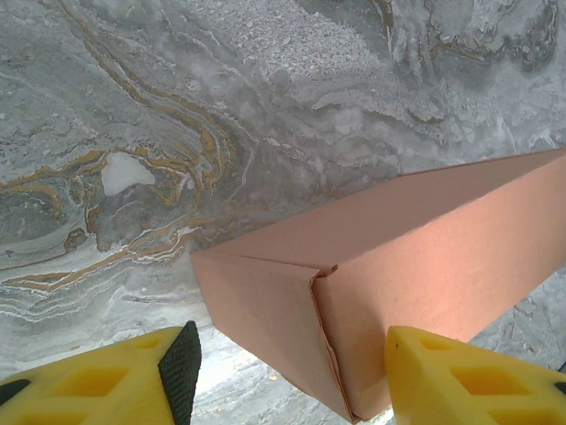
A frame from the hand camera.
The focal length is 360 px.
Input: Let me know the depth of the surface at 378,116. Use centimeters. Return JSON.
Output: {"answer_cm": 23.4}
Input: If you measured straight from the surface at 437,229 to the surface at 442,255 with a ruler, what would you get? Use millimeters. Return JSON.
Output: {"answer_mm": 8}
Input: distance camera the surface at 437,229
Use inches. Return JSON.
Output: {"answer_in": 4.0}
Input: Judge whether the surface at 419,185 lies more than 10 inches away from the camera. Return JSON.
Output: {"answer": false}
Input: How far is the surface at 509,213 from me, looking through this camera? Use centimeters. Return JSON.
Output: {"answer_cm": 12.2}
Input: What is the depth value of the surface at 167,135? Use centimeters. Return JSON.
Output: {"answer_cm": 16.6}
